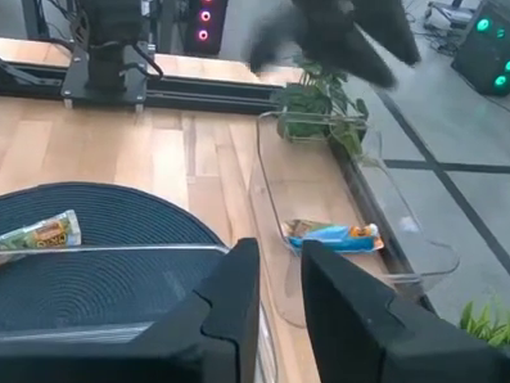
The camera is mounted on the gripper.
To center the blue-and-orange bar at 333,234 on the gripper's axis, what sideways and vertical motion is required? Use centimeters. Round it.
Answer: right by 10, down by 16
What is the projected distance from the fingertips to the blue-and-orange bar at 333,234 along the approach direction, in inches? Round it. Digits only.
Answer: 14
